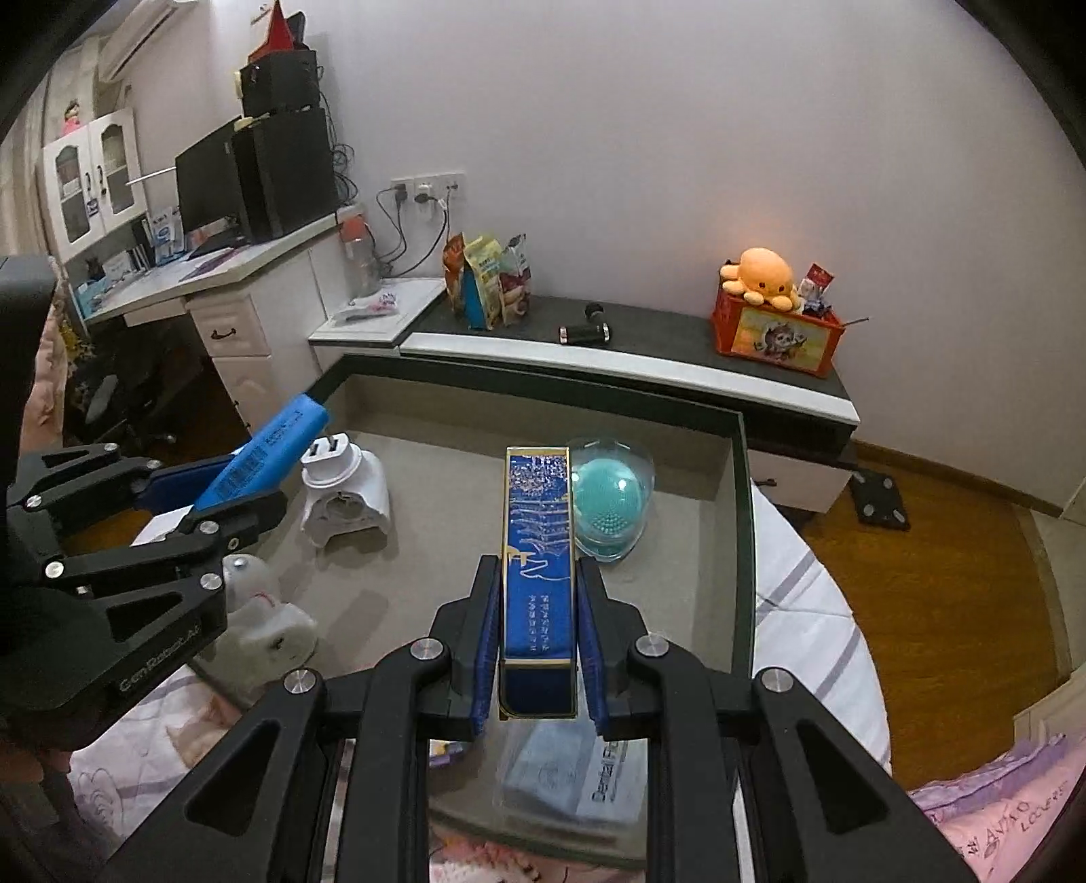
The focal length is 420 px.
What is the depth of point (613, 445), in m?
0.239
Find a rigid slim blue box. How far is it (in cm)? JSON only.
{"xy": [539, 543], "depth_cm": 10.8}
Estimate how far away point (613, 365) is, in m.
0.912
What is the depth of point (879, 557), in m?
0.946
